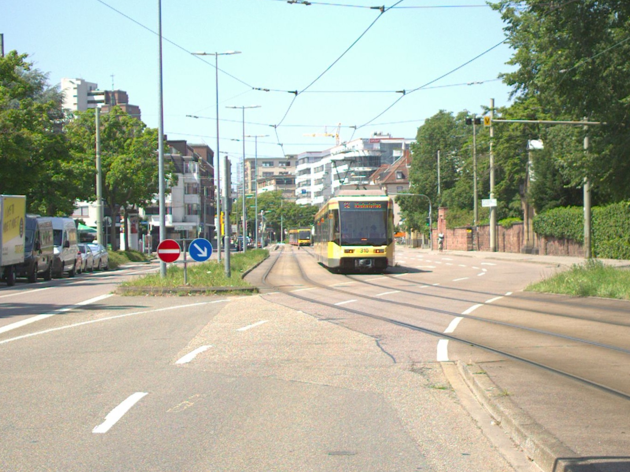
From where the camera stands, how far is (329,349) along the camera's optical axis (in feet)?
65.3

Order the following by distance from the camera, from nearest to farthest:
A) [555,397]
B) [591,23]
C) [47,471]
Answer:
[47,471]
[555,397]
[591,23]

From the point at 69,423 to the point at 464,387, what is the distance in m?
4.28

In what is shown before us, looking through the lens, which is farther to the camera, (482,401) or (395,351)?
(395,351)

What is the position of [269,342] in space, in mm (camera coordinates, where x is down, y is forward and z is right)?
(1417, 21449, -612)

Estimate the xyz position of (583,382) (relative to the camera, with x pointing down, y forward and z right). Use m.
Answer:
(1.35, 14.74, 2.48)

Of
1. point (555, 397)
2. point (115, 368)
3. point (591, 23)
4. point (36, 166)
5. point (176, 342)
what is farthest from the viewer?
point (36, 166)

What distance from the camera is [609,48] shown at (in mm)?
52592

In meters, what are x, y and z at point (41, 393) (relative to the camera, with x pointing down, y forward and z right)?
(1.47, 15.03, -2.57)

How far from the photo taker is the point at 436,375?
16347 millimetres

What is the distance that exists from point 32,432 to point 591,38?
43.3 m

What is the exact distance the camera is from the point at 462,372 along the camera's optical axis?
1658 centimetres

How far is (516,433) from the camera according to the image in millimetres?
11685

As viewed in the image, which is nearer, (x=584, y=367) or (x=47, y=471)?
(x=47, y=471)

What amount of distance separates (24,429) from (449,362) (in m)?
6.59

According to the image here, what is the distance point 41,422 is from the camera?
12797 millimetres

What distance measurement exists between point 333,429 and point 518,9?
4683 cm

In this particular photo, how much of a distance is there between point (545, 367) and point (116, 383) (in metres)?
4.45

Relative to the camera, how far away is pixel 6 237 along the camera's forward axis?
52555mm

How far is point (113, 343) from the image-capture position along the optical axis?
21.5 m

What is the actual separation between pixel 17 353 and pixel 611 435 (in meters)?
10.9

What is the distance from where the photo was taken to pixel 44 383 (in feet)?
52.5

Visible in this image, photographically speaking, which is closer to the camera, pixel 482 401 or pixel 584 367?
pixel 482 401
